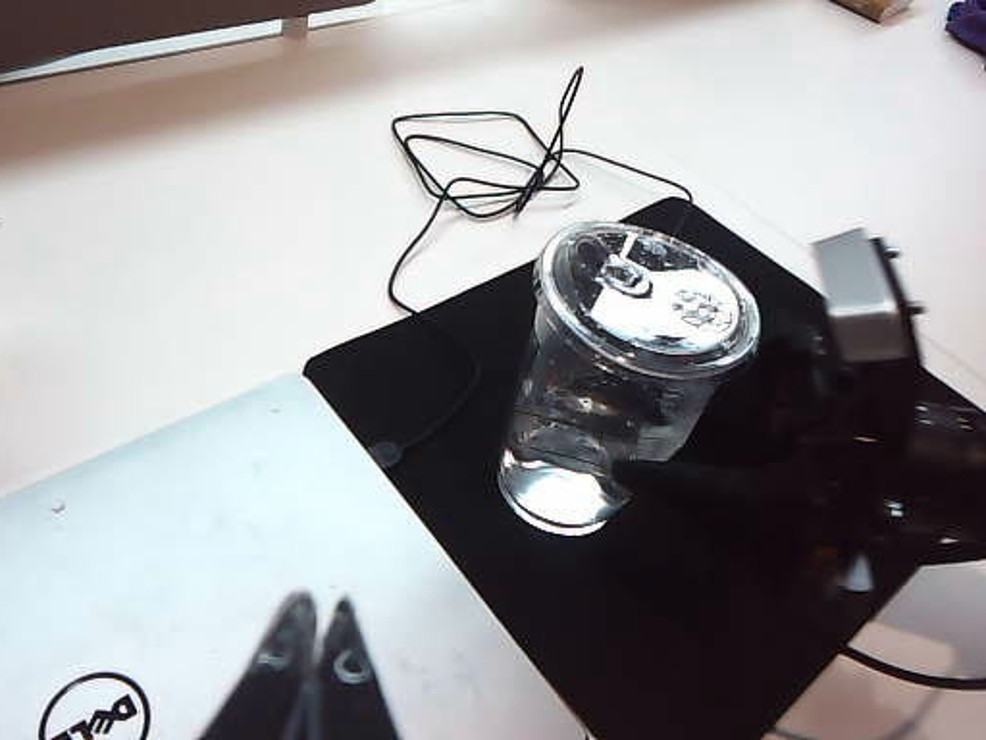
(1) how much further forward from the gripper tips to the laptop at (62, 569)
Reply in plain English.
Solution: The forward distance from the fingertips along the tool axis to the laptop at (62, 569) is 20.5 centimetres.
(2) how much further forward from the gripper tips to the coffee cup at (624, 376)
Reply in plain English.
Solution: The forward distance from the fingertips along the tool axis to the coffee cup at (624, 376) is 22.2 centimetres.
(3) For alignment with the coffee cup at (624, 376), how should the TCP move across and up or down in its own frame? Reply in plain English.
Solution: The in-plane displacement from the gripper axis to the coffee cup at (624, 376) amounts to 9.4 centimetres right and 12.3 centimetres down.
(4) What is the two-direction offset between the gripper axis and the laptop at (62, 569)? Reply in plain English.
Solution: Aligning the claw with the laptop at (62, 569) in the gripper frame takes 14.1 centimetres left and 21.3 centimetres down.
